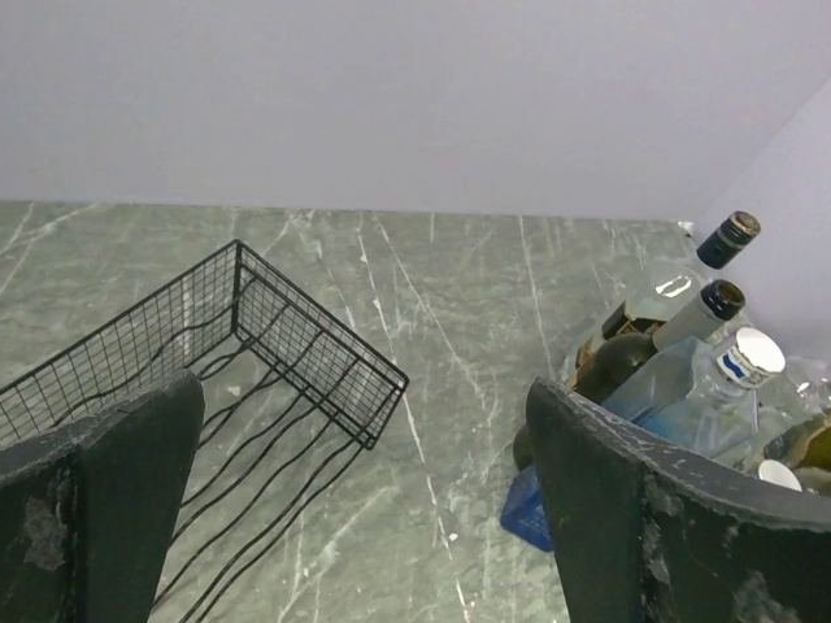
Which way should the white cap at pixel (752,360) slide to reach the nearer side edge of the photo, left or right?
right
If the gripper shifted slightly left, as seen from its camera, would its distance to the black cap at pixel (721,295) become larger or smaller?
larger
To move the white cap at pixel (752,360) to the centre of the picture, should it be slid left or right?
left
